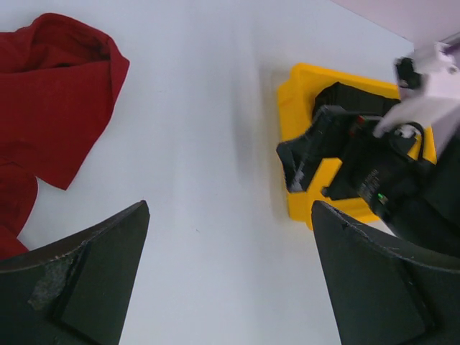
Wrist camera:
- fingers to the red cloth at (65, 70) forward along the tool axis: 7 inches.
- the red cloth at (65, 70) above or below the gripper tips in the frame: Above.
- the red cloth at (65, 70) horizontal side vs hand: Left.
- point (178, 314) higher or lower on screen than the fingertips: Lower.
